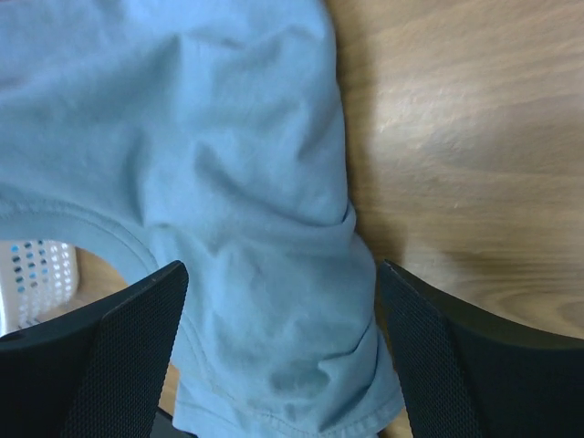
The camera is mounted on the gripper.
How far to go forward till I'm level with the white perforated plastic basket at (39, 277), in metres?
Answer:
0.124 metres
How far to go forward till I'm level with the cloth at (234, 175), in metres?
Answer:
0.054 metres
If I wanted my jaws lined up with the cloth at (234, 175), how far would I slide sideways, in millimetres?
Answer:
left 24 millimetres
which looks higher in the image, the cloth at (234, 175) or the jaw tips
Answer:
the cloth at (234, 175)
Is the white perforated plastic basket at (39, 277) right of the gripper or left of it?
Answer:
left
